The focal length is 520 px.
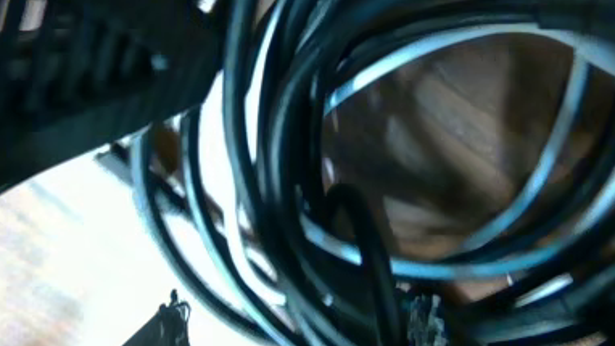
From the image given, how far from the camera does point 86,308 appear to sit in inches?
7.13

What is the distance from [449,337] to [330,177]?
0.062 m

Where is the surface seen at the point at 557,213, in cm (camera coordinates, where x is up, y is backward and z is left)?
(-0.9, -12.5, -5.9)

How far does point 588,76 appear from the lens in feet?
0.366

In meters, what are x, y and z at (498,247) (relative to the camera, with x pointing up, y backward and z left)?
(-0.018, -0.130, -0.046)

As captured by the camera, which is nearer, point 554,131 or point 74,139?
point 74,139

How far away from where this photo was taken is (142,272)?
0.547ft

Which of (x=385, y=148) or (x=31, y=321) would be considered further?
(x=31, y=321)

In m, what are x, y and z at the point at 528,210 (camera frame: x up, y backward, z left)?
(-0.009, -0.128, -0.053)

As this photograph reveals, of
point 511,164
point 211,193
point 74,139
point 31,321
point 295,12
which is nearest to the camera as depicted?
point 74,139

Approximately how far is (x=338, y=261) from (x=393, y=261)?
0.067 ft

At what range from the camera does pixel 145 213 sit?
0.477 feet

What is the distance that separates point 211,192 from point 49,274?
3.00 inches

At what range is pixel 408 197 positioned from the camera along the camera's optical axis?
0.134 m

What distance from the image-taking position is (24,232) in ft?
0.557

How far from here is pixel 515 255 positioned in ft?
0.421

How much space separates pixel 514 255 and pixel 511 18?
5.8 centimetres

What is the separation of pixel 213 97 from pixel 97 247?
2.77 inches

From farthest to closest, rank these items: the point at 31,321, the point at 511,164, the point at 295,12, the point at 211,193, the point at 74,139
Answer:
1. the point at 31,321
2. the point at 211,193
3. the point at 511,164
4. the point at 295,12
5. the point at 74,139

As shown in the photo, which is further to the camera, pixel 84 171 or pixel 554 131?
pixel 84 171

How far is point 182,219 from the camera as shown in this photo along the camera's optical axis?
0.501 feet

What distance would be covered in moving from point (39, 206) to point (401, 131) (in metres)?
0.116

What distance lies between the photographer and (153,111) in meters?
0.094
